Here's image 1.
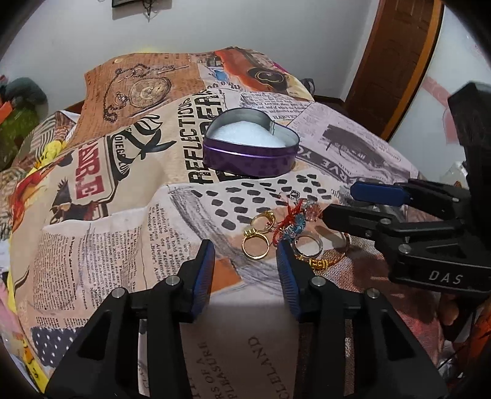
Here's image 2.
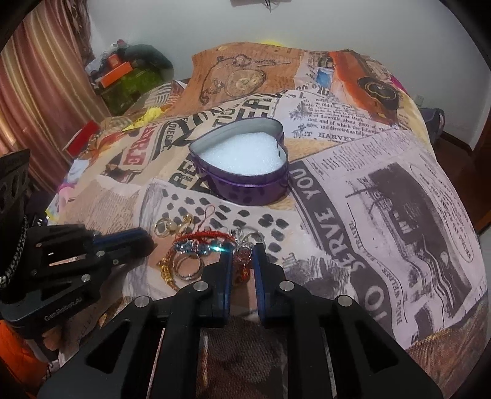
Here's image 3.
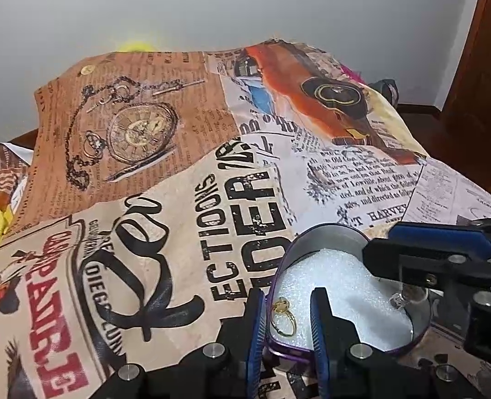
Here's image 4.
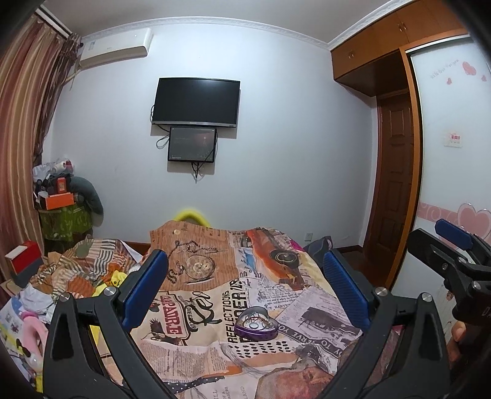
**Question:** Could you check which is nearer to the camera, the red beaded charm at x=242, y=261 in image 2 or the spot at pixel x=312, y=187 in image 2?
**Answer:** red beaded charm at x=242, y=261 in image 2

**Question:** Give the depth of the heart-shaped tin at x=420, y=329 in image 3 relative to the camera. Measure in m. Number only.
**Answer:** 0.123

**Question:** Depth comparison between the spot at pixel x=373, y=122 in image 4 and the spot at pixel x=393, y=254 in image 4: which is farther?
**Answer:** spot at pixel x=373, y=122 in image 4

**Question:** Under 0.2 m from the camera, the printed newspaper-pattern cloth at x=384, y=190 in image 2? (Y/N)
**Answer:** Y.

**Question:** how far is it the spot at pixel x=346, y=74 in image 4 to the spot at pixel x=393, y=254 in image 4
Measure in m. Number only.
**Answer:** 1.963

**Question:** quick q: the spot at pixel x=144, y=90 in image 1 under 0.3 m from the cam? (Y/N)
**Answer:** N.

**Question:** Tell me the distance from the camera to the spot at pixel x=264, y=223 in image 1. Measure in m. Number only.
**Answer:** 0.145

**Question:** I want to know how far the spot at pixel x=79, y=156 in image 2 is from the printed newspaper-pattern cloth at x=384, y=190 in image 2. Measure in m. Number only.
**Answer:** 1.152

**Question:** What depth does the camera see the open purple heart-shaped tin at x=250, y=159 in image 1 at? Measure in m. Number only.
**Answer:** 0.174

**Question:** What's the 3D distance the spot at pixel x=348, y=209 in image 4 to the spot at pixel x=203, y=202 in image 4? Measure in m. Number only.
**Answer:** 1.603

